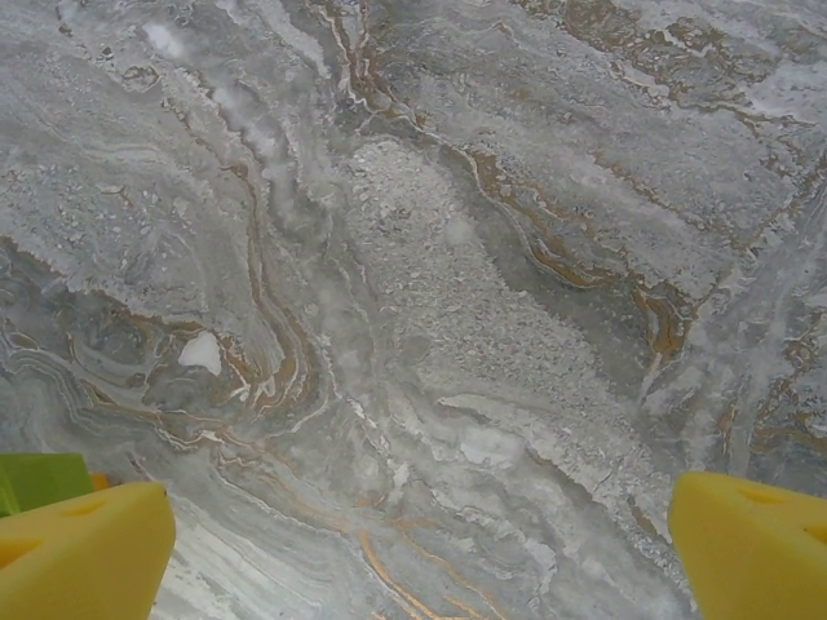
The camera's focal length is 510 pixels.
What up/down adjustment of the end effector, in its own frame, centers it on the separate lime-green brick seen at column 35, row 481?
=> 42 millimeters down.
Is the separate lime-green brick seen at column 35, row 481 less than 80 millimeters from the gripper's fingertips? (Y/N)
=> N.
